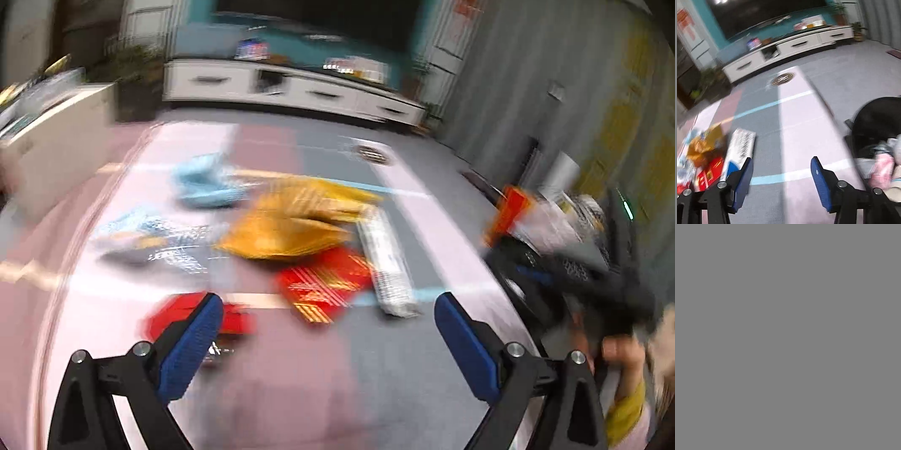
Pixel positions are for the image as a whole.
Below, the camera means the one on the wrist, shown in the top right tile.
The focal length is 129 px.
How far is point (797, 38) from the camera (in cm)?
144.2
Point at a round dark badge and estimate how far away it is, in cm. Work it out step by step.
Position in the image: (783, 78)
Edge pixels: (771, 83), (795, 74)
Size in the image = √((795 − 771)² + (83 − 74)²) = 26 px
True size ≈ 9.1 cm
Distance from the camera = focal length × true size ÷ size in the image = 129 × 9.1 ÷ 26 = 45.1 cm
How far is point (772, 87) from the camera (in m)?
0.42
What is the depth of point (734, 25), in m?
1.35
